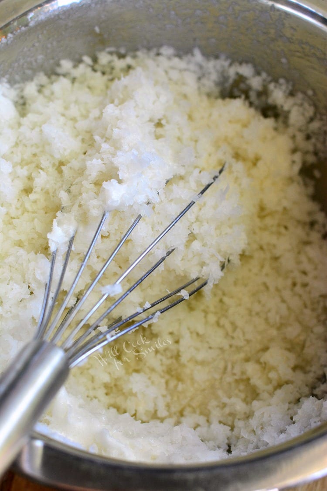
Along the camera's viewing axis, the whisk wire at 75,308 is 30.6 cm out.
